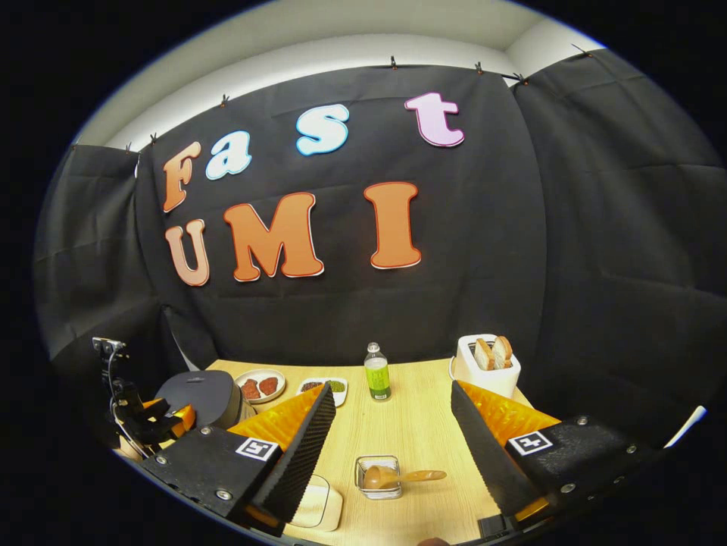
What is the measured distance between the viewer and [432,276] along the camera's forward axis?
2.565 ft

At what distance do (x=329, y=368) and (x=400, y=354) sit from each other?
274 mm

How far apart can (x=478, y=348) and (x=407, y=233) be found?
1.488 ft

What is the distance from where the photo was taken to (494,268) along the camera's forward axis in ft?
2.455

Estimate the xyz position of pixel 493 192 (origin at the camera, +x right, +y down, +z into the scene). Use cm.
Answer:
(43.3, -31.4, 69.5)

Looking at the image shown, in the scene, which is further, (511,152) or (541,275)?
(541,275)

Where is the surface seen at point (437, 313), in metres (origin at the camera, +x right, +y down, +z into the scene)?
(0.257, 0.161, 0.807)

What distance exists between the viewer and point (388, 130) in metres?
0.691

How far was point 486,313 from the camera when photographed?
784mm

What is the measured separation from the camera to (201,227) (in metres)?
0.827

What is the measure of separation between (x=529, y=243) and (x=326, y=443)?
94.6 cm

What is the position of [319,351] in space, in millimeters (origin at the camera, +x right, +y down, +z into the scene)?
(-178, 344, 889)

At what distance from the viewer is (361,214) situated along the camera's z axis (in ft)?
2.510

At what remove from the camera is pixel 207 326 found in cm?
99.3

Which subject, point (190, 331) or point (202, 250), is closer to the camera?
point (202, 250)

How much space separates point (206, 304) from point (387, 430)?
36.94 inches

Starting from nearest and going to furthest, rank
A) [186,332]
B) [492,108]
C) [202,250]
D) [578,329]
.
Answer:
[578,329] → [492,108] → [202,250] → [186,332]

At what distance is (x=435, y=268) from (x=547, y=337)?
21.85 inches

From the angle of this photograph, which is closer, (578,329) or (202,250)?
(578,329)

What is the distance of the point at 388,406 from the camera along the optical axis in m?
0.571

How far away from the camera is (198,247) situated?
2.805 ft

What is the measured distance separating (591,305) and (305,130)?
3.861ft

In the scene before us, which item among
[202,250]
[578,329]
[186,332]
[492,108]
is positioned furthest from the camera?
[186,332]
